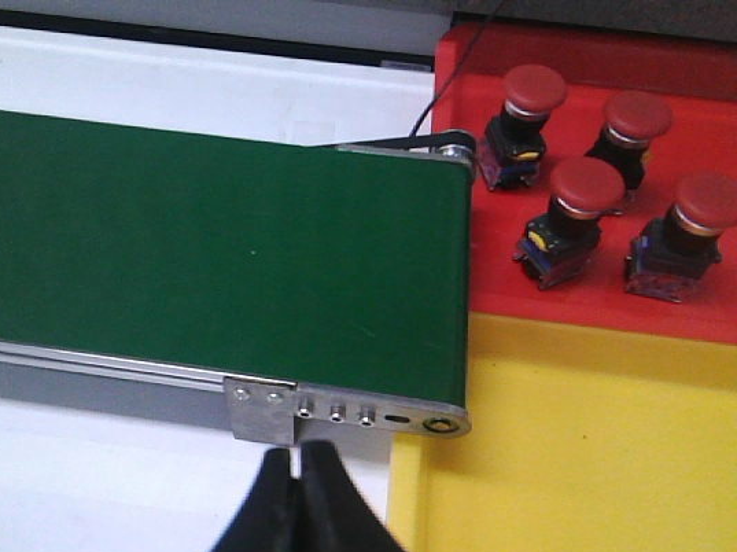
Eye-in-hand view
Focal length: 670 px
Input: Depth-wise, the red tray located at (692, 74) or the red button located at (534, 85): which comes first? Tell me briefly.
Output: Closer: the red button
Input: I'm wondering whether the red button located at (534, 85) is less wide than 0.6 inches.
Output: No
